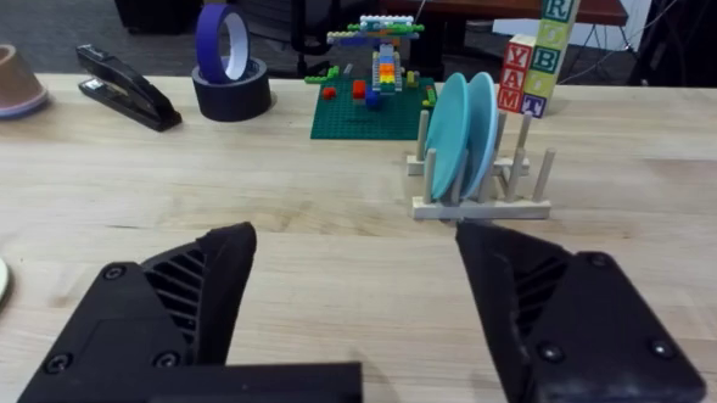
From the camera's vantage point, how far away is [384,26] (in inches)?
20.74

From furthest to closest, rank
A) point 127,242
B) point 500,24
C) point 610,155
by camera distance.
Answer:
point 500,24 → point 610,155 → point 127,242

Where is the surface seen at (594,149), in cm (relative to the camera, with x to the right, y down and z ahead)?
(26.9, -6.0, 51.0)

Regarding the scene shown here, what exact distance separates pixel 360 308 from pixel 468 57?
2.617 meters

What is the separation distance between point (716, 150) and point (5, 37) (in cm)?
412.5

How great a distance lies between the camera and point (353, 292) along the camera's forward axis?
1.167ft

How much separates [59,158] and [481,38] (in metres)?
2.816

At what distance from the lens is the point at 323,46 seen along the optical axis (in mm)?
1961

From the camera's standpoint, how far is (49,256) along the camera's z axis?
38.4cm

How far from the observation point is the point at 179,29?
10.469ft

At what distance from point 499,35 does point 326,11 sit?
150.2cm

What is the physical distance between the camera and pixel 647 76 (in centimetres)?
218.7

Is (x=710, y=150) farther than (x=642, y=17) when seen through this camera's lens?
No

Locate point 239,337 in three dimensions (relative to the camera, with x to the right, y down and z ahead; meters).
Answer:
(-0.087, 0.099, 0.325)

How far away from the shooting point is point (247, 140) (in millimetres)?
523

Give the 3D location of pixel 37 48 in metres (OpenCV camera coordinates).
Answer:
(-2.216, -1.060, 3.026)

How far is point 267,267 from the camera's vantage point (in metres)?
0.375

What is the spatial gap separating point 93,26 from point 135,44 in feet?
1.909

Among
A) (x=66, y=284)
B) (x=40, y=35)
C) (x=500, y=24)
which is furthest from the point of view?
(x=40, y=35)

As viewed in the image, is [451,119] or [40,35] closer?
[451,119]

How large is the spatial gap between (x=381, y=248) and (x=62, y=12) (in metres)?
4.294

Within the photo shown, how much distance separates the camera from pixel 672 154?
0.502 metres
